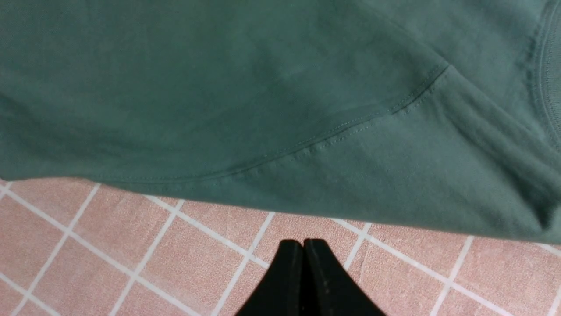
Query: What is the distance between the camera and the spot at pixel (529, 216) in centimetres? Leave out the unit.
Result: 20.6
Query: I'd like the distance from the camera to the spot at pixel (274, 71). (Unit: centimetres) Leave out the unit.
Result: 23.4
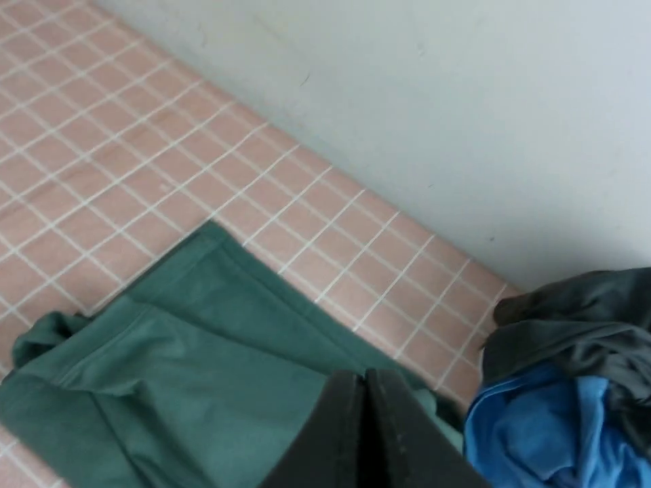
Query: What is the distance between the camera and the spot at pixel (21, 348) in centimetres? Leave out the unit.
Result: 52.3
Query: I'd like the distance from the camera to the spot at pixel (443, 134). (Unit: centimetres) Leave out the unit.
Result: 61.1
